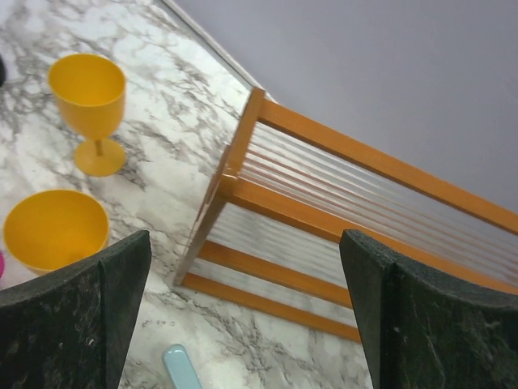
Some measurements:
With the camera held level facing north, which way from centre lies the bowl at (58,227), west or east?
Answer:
west
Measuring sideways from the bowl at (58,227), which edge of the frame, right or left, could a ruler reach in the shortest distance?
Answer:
left
